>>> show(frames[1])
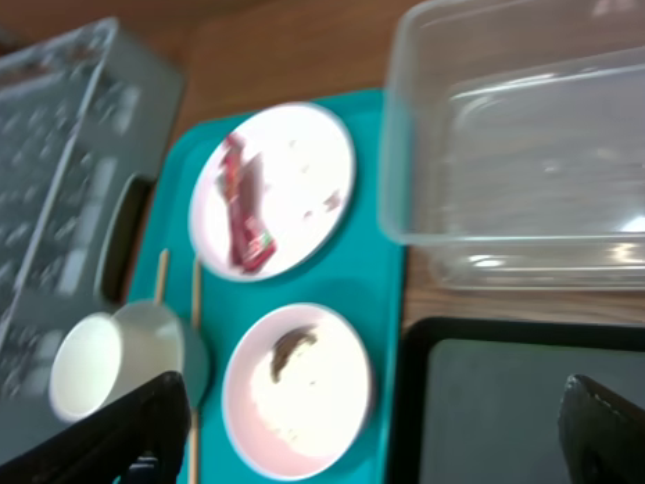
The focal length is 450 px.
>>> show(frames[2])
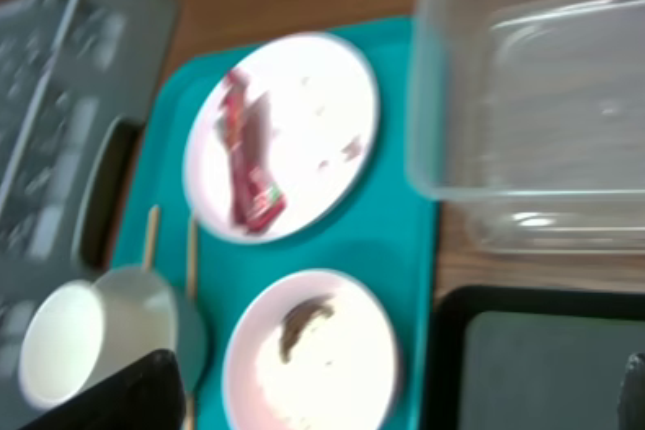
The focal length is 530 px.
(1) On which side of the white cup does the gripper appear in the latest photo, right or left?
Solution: Right.
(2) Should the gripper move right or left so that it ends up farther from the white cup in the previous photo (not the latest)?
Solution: Right.
